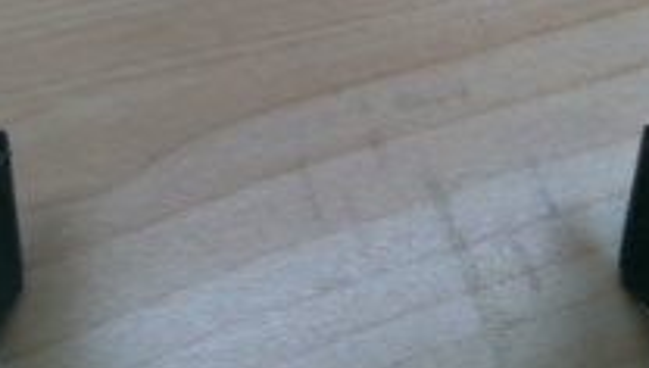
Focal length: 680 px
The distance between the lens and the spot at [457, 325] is 0.103 m.
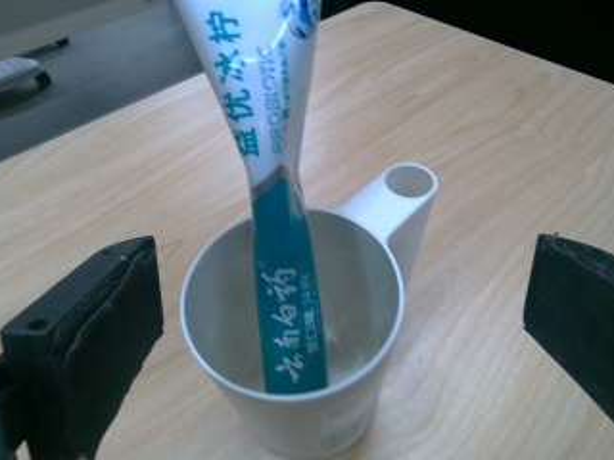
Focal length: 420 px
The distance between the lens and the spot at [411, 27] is 0.468 m.
